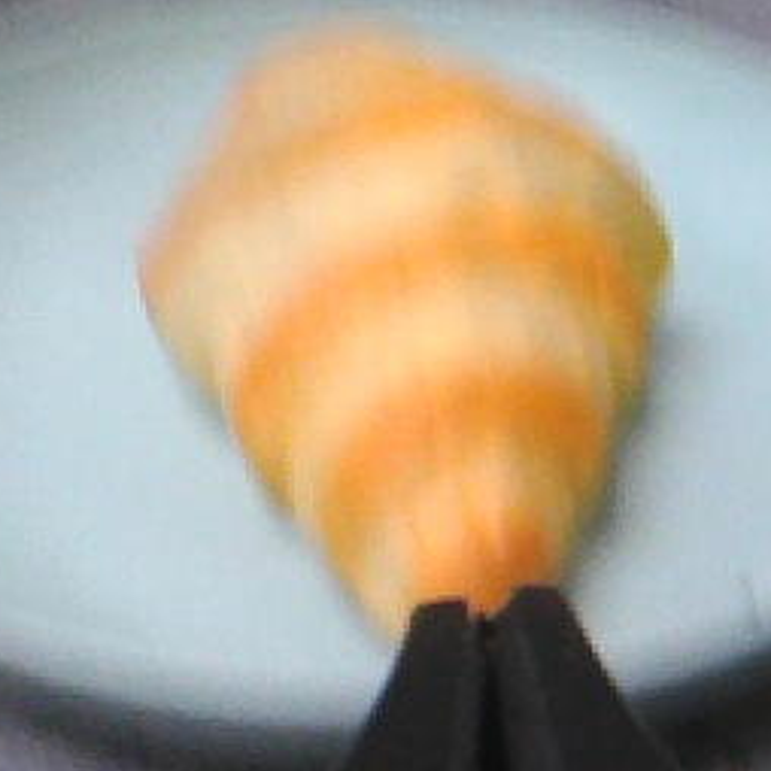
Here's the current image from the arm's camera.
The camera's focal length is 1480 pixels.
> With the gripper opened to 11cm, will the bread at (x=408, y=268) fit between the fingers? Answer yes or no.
yes
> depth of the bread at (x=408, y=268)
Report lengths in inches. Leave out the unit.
8.3
